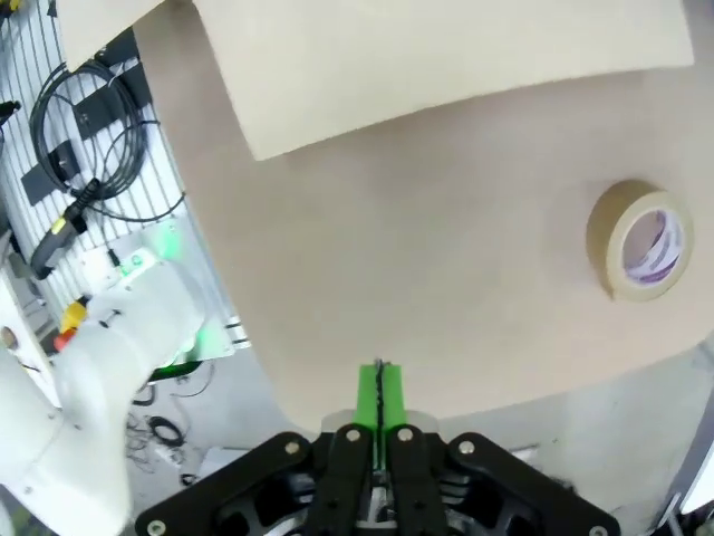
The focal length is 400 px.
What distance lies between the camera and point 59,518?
0.275 m

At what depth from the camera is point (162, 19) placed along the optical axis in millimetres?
294

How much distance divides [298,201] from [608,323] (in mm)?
365

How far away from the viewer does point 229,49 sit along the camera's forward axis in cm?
22.2

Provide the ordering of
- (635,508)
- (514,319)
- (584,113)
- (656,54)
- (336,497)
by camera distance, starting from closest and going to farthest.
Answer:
(336,497), (656,54), (584,113), (514,319), (635,508)

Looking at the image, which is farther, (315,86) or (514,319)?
(514,319)

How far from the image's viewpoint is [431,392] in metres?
0.451

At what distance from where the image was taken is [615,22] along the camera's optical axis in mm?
186

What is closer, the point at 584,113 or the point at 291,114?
the point at 291,114

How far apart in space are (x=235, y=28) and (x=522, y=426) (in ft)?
5.454

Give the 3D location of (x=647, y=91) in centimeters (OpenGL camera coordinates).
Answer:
(28.1, 18.1, -28.2)

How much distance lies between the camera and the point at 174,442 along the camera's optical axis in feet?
5.540

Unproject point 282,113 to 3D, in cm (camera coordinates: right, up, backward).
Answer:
(-4.9, 10.7, -24.2)

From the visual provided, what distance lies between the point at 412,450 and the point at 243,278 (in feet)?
1.122

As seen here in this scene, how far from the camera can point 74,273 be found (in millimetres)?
600

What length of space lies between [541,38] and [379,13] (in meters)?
0.103

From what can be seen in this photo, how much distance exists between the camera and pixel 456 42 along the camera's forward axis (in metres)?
0.210

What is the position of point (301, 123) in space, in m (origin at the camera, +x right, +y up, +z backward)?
(-0.037, 0.101, -0.245)

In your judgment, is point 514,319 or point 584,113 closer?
point 584,113

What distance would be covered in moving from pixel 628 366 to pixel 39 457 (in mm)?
666

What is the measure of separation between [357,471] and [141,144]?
562 mm

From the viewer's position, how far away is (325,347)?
435mm

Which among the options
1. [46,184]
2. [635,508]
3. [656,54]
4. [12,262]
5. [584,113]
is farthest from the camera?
[635,508]
